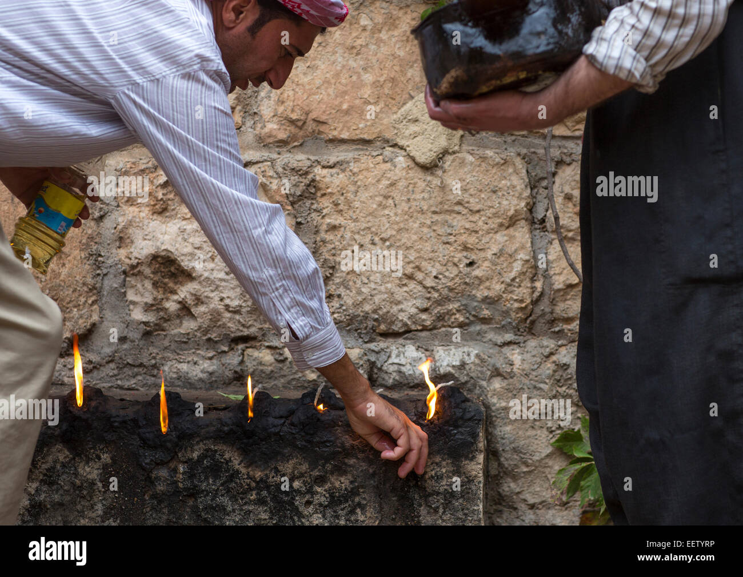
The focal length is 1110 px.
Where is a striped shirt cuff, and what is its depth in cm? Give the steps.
Pixel: (619, 58)
Endpoints: (593, 34), (655, 90)
Apparent size = √((655 − 593)² + (90 − 34)²) = 84 px
True size ≈ 10.7 cm
Distance from the camera = focal length × true size / apparent size = 1110 × 10.7 / 84 = 141.4 cm
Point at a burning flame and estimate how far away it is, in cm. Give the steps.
Pixel: (77, 370)
Endpoints: (74, 332), (80, 406)
Apparent size = √((80 − 74)² + (406 − 332)²) = 74 px
True size ≈ 13.9 cm
Distance from the camera = focal length × true size / apparent size = 1110 × 13.9 / 74 = 208.5 cm
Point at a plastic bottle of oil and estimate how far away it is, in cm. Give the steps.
Pixel: (47, 222)
Endpoints: (24, 264), (79, 165)
Apparent size = √((79 − 24)² + (264 − 165)²) = 113 px
True size ≈ 19.5 cm
Distance from the camera = focal length × true size / apparent size = 1110 × 19.5 / 113 = 191.5 cm
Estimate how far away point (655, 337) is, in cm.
156.0
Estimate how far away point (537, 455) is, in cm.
226.8
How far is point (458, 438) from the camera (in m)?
1.99
